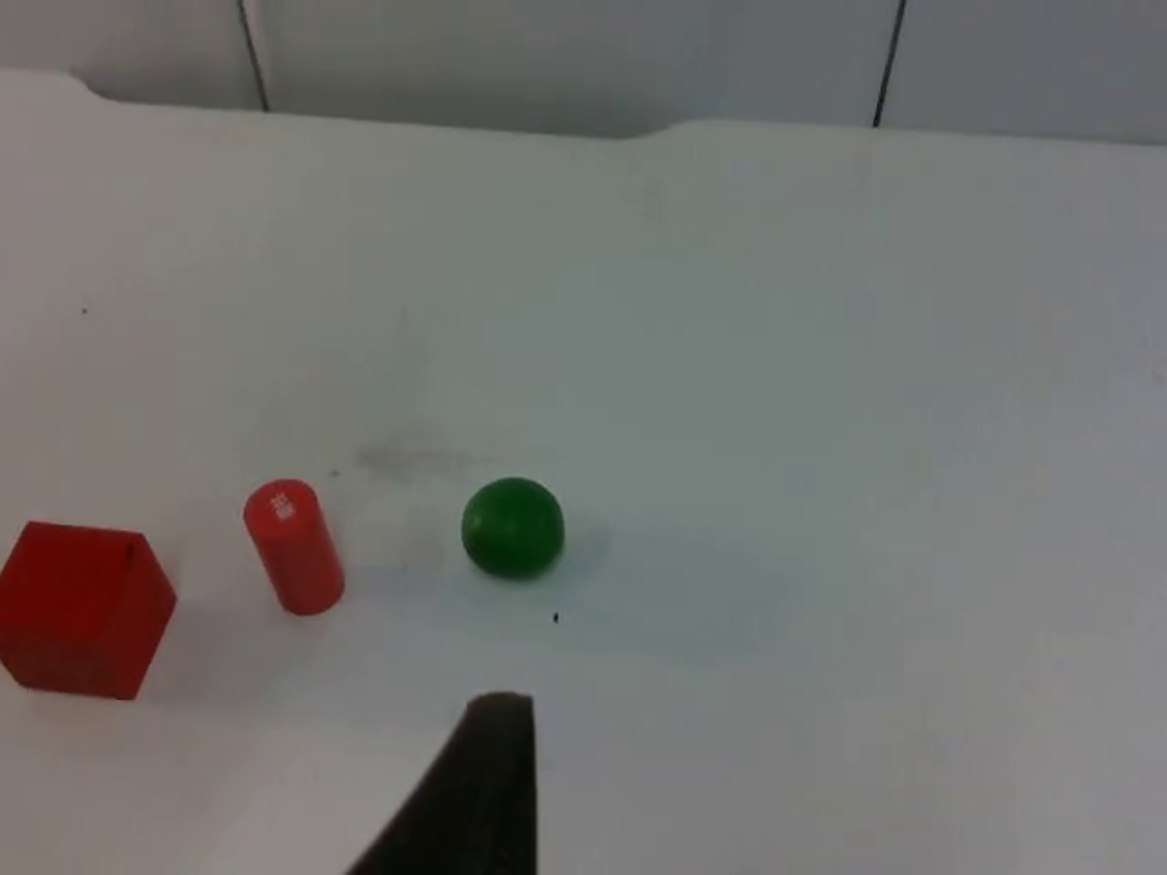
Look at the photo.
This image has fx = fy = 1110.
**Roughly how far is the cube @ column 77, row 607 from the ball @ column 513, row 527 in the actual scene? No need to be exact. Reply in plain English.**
Looks like 0.17 metres.

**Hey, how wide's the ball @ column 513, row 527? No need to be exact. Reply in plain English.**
Probably around 0.04 metres.

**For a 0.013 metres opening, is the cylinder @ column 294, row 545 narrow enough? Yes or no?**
no

